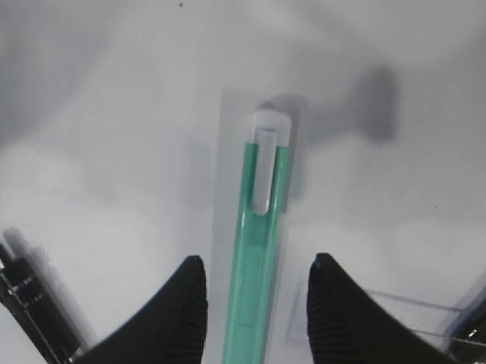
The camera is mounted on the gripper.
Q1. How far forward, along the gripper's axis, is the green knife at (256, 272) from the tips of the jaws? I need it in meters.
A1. 0.024 meters

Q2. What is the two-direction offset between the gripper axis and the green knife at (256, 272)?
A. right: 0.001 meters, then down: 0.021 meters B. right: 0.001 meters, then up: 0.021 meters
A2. A.

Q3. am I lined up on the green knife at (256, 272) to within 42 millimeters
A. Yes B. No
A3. A.

